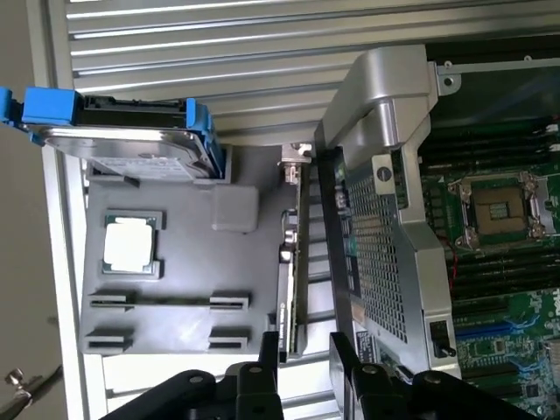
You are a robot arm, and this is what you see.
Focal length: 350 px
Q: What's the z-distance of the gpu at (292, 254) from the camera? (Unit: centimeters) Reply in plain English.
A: Measured from the camera, the gpu at (292, 254) is 26.9 centimeters away.
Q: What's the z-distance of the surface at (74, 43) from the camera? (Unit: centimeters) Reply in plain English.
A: Measured from the camera, the surface at (74, 43) is 35.3 centimeters away.
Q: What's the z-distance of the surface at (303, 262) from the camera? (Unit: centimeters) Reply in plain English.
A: Measured from the camera, the surface at (303, 262) is 33.5 centimeters away.
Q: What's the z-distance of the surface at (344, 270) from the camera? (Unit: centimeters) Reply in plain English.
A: Measured from the camera, the surface at (344, 270) is 34.0 centimeters away.
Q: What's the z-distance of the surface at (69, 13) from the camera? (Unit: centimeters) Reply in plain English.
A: Measured from the camera, the surface at (69, 13) is 35.4 centimeters away.
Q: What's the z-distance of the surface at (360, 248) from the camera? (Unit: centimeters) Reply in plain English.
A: Measured from the camera, the surface at (360, 248) is 28.8 centimeters away.
